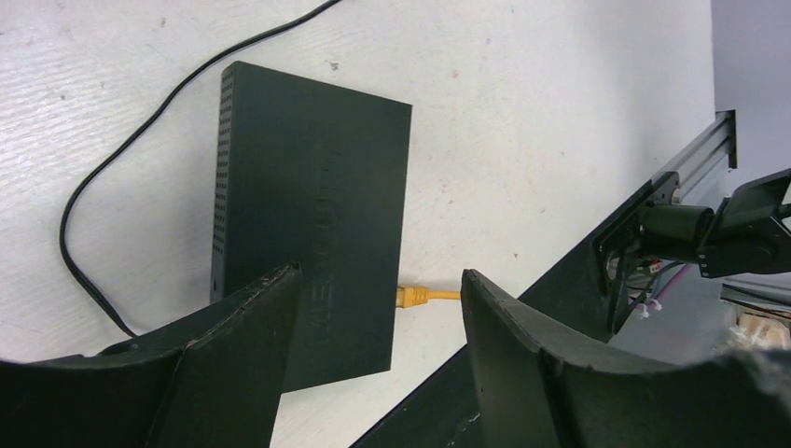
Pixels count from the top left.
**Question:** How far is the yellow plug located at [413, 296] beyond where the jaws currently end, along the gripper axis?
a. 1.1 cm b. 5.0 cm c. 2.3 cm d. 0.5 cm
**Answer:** b

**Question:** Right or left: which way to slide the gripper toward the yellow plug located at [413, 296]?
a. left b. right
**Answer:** b

